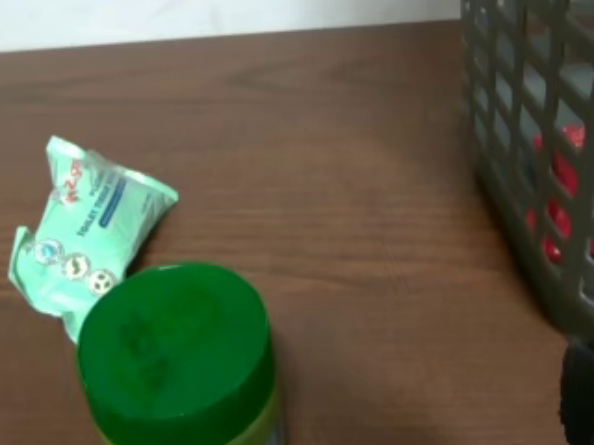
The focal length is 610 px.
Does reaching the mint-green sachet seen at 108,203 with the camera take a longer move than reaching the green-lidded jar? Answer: Yes
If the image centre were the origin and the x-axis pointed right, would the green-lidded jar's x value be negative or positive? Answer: Negative
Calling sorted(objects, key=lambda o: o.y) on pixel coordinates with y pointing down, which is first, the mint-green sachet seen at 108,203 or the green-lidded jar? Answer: The mint-green sachet
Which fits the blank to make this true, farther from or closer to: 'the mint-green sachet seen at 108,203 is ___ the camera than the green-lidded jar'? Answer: Farther from
